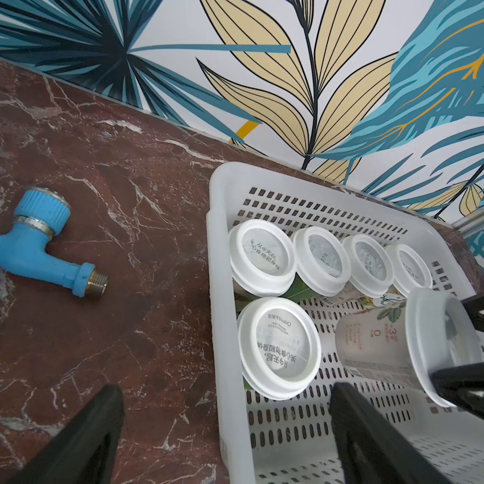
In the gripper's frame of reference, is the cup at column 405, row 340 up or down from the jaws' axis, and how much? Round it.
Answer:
5 cm down
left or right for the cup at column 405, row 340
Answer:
right
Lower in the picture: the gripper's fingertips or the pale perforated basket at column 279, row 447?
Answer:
the pale perforated basket at column 279, row 447
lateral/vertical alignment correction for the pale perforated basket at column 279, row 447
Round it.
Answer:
5 cm to the right and 18 cm down
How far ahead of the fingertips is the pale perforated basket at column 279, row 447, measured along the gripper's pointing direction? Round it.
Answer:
about 8 cm
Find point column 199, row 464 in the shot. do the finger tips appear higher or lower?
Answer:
higher
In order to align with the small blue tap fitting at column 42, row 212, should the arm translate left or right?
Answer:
left
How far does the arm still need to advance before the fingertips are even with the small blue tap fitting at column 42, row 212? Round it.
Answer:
about 15 cm
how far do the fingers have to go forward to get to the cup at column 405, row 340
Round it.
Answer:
about 7 cm
